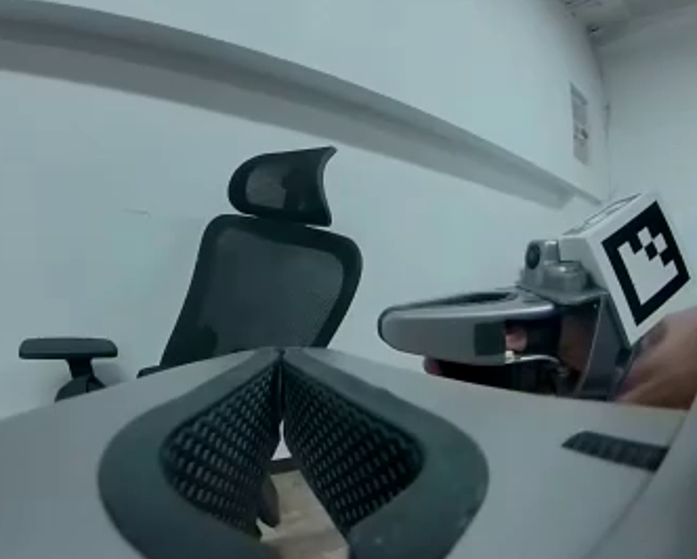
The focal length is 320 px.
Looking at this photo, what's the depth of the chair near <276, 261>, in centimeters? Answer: 63.0 cm
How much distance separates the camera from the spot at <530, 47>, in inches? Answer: 58.3 in
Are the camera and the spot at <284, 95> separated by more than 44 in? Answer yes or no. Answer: no
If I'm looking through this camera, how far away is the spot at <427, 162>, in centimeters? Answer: 131.2 cm
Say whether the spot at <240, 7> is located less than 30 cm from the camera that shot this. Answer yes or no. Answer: no
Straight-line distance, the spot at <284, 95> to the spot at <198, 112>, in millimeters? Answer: 293 mm
